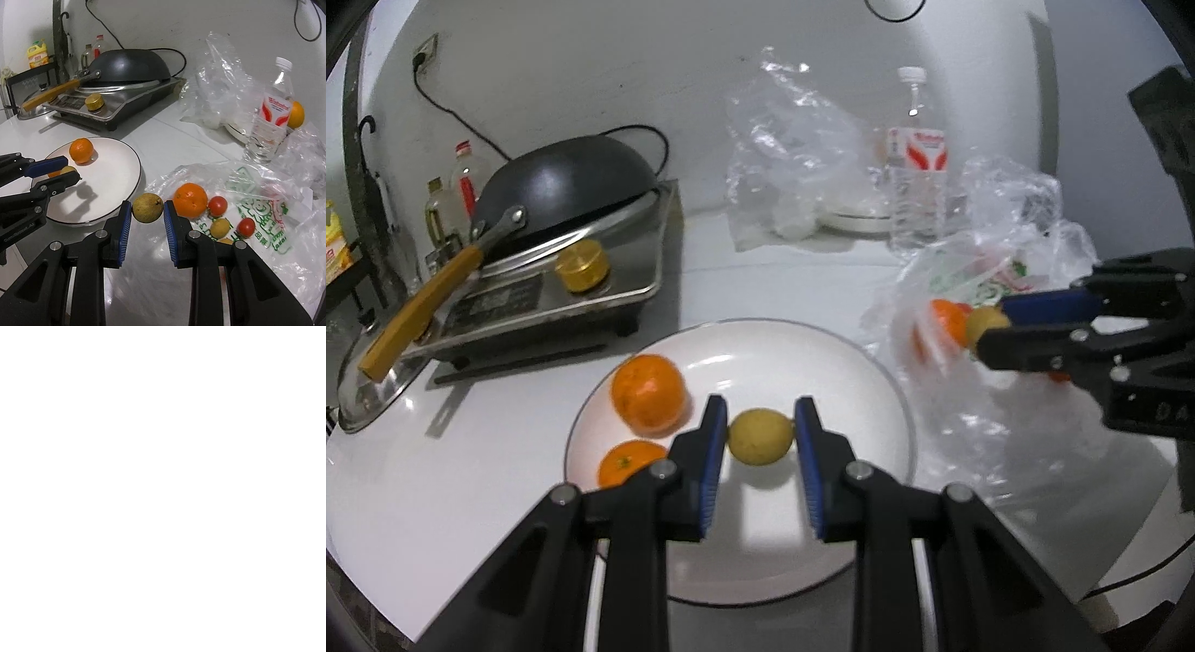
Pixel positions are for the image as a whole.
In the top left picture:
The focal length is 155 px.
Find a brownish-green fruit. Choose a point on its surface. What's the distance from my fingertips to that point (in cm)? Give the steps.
Where the fingertips would meet: pixel (148, 206), depth ≈ 12.9 cm
Brownish-green fruit: pixel (147, 208), depth ≈ 11.4 cm
Forward = object depth - fingertip depth = 11.4 - 12.9 = -1.5 cm
Right of the fingertips ≈ -0.1 cm
Down from the fingertips ≈ -0.3 cm
Distance = √(forward² + right² + down²) = √((-1.5)² + (-0.1)² + (-0.3)²) = 1.5 cm
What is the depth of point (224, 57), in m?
0.211
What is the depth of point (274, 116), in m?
0.179
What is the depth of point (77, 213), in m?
0.186
